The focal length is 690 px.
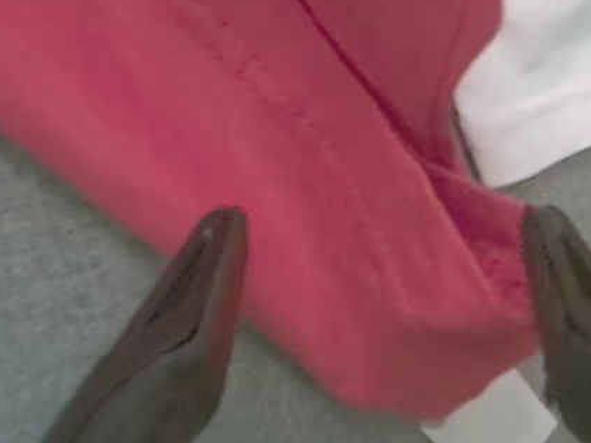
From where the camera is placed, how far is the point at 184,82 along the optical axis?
0.12 meters

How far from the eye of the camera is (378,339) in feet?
0.41

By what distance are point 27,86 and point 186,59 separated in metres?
0.03

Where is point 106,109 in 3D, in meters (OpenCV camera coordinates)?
(-0.030, -0.018, 0.114)

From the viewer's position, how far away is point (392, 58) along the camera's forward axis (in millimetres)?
121

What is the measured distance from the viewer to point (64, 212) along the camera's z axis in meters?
0.11

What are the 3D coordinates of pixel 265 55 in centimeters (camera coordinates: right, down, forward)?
(-0.5, -3.0, 12.5)

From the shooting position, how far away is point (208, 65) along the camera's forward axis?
0.12m

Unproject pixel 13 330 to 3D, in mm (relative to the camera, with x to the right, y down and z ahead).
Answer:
(-40, 15, 105)

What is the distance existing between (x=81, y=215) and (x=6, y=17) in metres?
0.03

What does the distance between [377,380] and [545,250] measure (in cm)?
4.8

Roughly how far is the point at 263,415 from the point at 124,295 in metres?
0.03

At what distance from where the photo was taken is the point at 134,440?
0.233 feet

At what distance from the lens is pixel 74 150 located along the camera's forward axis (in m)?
0.11

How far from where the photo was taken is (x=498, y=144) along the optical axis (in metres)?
0.15

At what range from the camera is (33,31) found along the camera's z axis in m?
0.11
